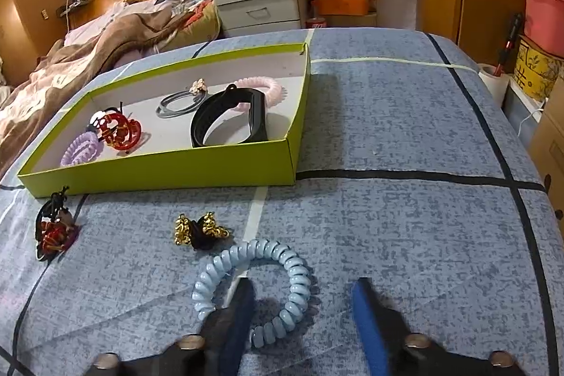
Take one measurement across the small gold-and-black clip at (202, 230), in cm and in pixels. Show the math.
Real span ≈ 1.8 cm
Opposite edges: (202, 215), (202, 250)
Span in pixels = 250 - 215 = 35 px
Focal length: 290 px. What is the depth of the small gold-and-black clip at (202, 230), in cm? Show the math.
Depth = focal length · real span / span in pixels = 290 · 1.8 / 35 = 14.9 cm
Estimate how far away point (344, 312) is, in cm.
11.9
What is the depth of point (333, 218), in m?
0.149
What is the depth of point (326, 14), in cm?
125.7
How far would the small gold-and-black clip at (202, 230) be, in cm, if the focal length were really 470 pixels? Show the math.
Depth = focal length · real span / span in pixels = 470 · 1.8 / 35 = 24.2 cm
